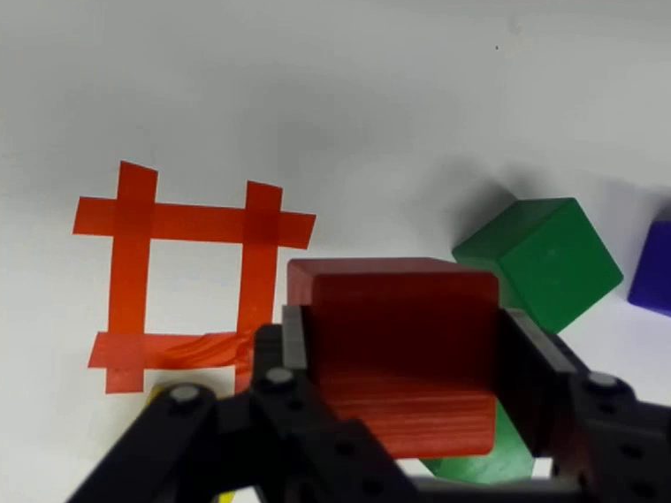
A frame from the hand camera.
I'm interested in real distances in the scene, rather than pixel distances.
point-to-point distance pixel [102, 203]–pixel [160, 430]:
21.1 cm
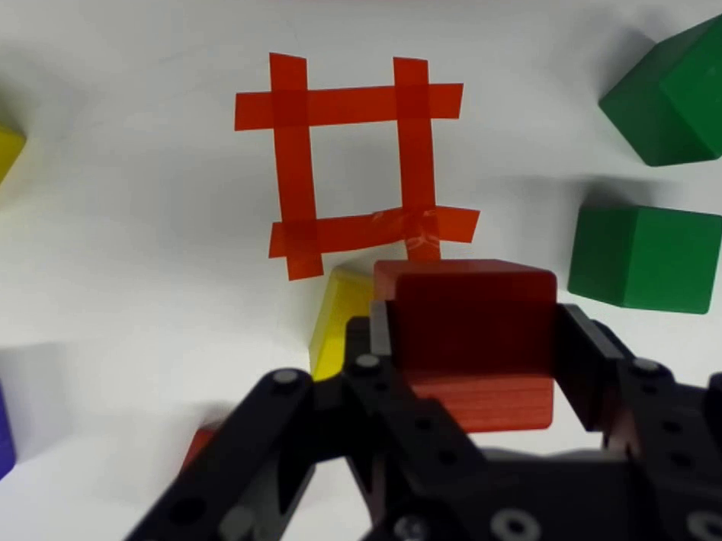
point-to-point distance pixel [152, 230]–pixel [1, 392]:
10.9 cm
